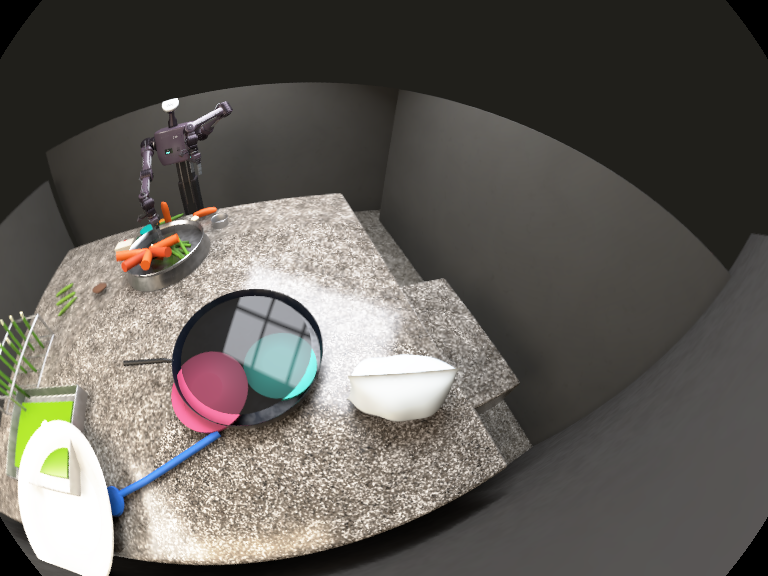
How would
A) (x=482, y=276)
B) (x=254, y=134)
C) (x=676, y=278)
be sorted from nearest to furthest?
1. (x=676, y=278)
2. (x=482, y=276)
3. (x=254, y=134)

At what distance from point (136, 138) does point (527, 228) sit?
3.47 m

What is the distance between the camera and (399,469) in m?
0.68

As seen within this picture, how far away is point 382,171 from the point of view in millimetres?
3096

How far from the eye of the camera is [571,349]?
117.4 centimetres

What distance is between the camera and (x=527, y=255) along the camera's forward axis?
138.5cm

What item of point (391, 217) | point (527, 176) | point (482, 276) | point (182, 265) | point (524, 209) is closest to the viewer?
point (182, 265)

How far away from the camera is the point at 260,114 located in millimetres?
2076

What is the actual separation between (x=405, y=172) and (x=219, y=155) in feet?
6.33

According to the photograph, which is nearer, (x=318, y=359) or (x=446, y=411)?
(x=446, y=411)

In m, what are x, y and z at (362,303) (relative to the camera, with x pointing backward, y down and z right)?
(-1.150, 0.066, -0.092)

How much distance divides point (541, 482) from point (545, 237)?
3.801ft

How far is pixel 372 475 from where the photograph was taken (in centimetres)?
65.6

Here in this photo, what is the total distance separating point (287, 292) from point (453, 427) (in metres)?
0.86

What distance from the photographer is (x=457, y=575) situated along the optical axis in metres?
0.26

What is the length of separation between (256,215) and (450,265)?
1.49m

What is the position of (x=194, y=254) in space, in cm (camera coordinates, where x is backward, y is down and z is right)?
(-113.4, -17.1, -96.8)

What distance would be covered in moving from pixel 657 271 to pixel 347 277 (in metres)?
1.41

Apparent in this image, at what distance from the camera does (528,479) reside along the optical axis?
2.306 feet

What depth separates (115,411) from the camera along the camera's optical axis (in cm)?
56.1

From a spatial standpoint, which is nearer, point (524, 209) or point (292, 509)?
point (292, 509)

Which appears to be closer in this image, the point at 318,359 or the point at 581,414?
the point at 318,359

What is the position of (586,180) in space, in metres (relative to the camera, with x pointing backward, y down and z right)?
(-0.935, -0.500, 0.941)
